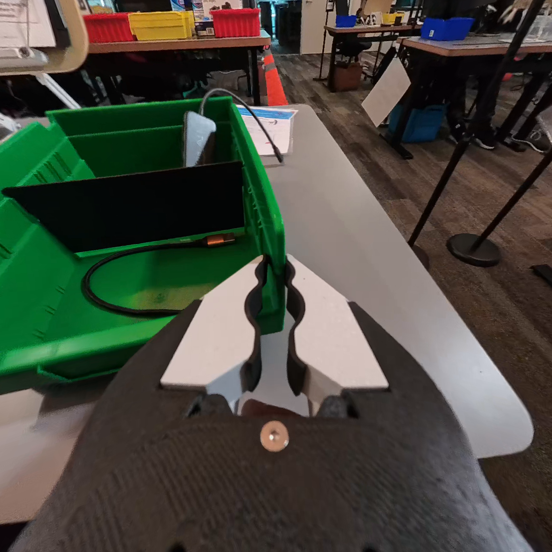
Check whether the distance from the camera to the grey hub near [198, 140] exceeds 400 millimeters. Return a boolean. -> False
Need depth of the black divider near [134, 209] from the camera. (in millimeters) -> Around 224 millimeters
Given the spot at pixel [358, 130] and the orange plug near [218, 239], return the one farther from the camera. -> The spot at pixel [358, 130]
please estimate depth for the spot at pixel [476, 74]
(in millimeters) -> Around 1539 millimeters
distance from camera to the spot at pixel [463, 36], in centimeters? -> Around 163.4 centimeters
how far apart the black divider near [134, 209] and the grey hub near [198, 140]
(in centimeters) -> Around 11.5 centimeters
